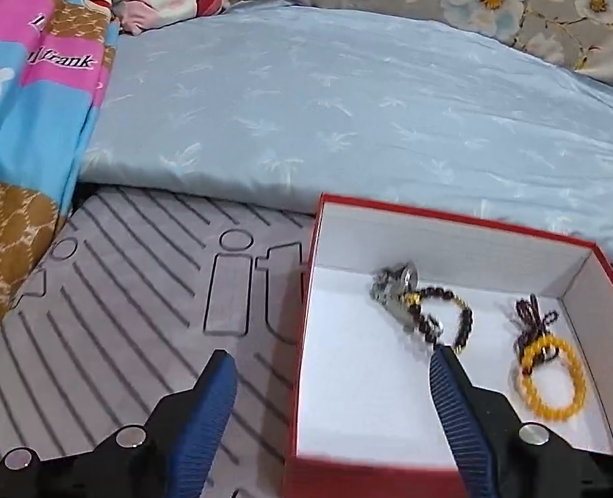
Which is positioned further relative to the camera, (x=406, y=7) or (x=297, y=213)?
(x=406, y=7)

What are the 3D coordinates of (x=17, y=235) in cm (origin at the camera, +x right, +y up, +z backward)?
(-23.8, 1.0, -27.9)

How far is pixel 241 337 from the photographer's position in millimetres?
253

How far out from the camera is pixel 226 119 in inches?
15.81

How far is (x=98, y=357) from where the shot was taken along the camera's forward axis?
22.3cm

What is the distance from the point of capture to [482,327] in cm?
27.9

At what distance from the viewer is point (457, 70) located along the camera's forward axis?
720 mm

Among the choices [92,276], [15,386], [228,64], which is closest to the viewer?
[15,386]

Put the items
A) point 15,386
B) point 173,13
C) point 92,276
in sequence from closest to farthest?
point 15,386 < point 92,276 < point 173,13

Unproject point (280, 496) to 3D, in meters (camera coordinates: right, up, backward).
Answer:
(-0.015, -0.124, -0.180)

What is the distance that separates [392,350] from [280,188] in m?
0.157

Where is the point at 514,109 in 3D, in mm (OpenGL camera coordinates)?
(345, 235, -600)

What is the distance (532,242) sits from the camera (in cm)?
27.8

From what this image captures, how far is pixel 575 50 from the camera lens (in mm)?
870

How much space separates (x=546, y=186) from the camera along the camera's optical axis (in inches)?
15.64

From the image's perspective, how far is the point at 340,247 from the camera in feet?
0.978

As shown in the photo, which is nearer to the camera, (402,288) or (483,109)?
(402,288)

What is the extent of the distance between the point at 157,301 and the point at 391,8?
0.973 m

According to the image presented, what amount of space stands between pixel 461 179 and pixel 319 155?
0.453 feet

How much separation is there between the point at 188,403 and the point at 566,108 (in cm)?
91.6

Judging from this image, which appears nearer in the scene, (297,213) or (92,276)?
(92,276)

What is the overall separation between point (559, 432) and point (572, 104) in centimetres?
84.1

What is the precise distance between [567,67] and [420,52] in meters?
0.525
